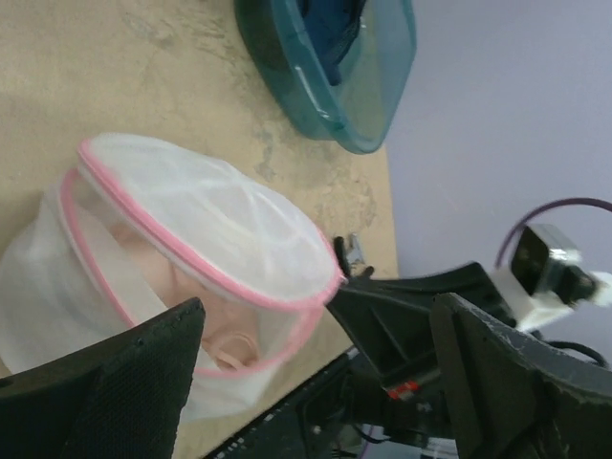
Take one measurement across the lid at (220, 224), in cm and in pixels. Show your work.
Physical span: about 14.6 cm
Endpoints: (83, 142), (334, 292)
Apparent span = sqrt((334 - 83)^2 + (292 - 142)^2) = 292 px
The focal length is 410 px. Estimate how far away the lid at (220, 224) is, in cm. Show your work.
Depth = focal length * physical span / apparent span = 410 * 14.6 / 292 = 20.5 cm
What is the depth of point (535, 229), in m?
0.290
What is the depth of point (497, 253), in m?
0.716
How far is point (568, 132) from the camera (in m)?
0.646
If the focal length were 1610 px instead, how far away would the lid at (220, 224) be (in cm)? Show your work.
Depth = focal length * physical span / apparent span = 1610 * 14.6 / 292 = 80.5 cm
